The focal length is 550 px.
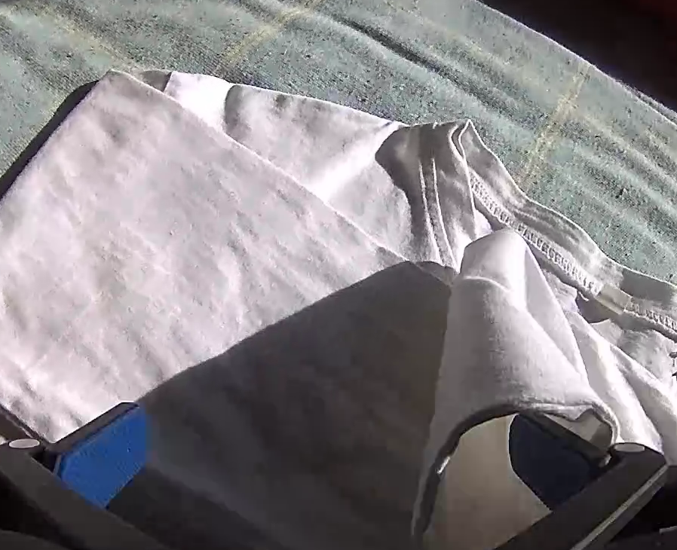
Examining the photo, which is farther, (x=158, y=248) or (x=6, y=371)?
(x=158, y=248)

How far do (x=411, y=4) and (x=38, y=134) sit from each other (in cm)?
23.2

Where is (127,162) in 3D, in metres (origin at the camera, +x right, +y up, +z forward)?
(-0.090, 0.049, 0.227)

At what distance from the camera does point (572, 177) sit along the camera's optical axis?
0.901 feet

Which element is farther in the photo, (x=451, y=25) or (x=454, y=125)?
(x=451, y=25)

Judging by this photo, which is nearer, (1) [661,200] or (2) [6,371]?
(2) [6,371]

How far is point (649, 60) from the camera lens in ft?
1.13

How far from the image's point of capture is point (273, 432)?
18.7 centimetres

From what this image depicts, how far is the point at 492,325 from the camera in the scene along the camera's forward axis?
15.5 centimetres

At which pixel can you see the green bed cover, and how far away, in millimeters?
(124, 13), 285 millimeters

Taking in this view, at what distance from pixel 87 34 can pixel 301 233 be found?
0.18 meters

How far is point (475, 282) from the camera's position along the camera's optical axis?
0.17 metres

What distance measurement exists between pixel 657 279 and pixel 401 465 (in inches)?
6.59

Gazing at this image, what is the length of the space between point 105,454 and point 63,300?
0.10 metres

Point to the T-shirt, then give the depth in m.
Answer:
(170, 254), 0.211 m

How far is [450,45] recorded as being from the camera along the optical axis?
0.31 metres

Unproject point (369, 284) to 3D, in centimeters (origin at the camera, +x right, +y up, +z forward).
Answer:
(1.2, -0.4, 21.9)

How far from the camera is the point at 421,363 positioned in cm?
20.7

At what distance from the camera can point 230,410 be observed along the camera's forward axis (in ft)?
0.61
